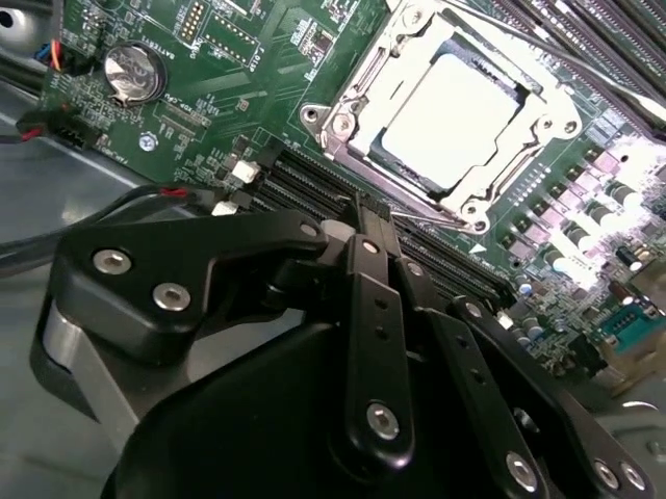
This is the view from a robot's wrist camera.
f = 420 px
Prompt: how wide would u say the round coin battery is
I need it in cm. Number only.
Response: 2.2

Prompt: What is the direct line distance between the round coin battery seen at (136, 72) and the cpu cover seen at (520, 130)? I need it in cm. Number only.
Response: 15.0

